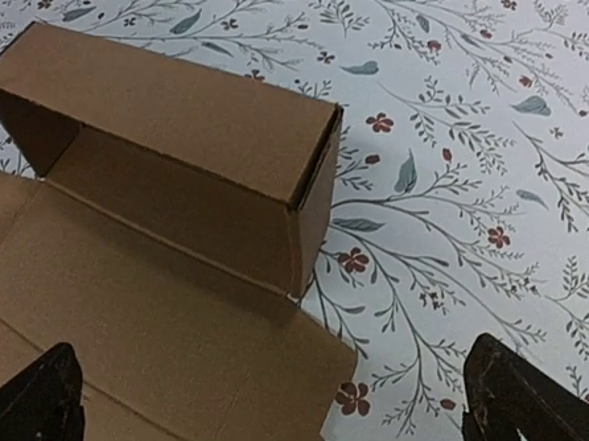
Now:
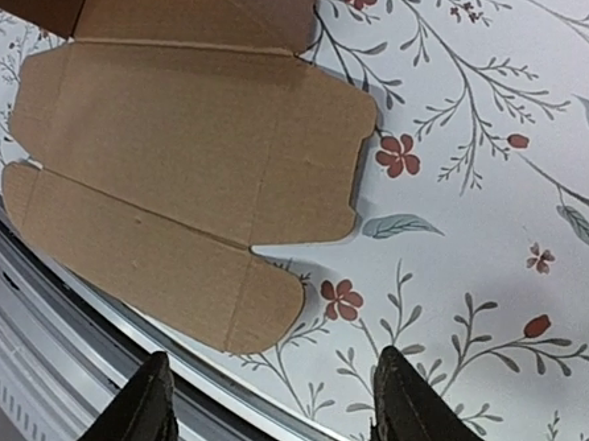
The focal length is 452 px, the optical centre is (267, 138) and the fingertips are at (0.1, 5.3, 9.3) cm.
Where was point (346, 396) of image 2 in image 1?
out of view
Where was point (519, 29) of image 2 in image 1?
[466, 322]
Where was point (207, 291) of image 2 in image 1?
out of view
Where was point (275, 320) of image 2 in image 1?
out of view
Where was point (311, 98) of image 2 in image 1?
[297, 338]
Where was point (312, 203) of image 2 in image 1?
[283, 427]
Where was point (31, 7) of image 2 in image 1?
[24, 133]
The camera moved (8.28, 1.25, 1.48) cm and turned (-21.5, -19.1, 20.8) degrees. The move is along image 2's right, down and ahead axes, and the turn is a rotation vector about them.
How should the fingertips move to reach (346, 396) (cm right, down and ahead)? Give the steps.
Match in image 1: out of view, so can't triangulate
Depth by eye ≈ 16.6 cm
Right of the camera ≈ 3.3 cm
Down from the camera ≈ 10.8 cm
Offset = (right, down, depth) - fingertips = (3.3, 10.8, 16.6) - (0.1, 5.3, 9.3) = (3.2, 5.5, 7.3) cm
Is that point where the fingertips would close? no
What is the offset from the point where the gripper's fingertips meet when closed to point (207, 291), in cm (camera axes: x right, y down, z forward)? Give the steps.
Match in image 1: out of view, so can't triangulate
Depth by eye ≈ 20.0 cm
Right of the camera ≈ -2.8 cm
Down from the camera ≈ 7.1 cm
Offset = (right, down, depth) - fingertips = (-2.8, 7.1, 20.0) - (0.1, 5.3, 9.3) = (-2.9, 1.8, 10.7) cm
Is that point where the fingertips would close? no
